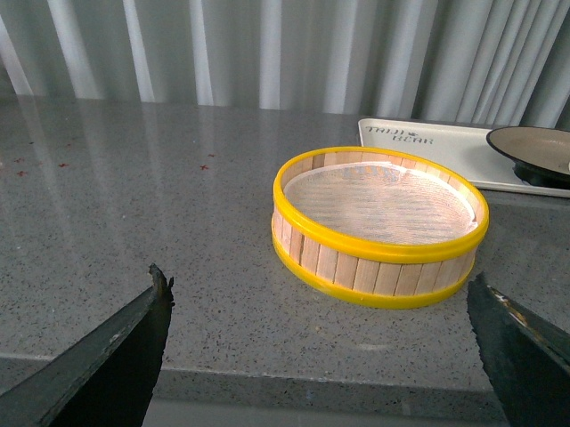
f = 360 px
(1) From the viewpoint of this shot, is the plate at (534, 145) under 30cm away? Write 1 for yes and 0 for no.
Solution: 0
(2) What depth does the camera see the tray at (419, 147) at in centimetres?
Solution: Roughly 67.3cm.
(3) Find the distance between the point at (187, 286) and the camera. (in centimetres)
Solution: It's 32.6cm away.
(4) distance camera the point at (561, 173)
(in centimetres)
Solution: About 48.1cm from the camera.
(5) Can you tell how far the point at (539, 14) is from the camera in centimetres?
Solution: The point at (539, 14) sits about 68.1cm away.
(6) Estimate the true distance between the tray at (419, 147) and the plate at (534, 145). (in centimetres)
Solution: That's roughly 19.5cm.
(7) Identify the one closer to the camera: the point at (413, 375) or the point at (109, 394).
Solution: The point at (109, 394) is nearer.
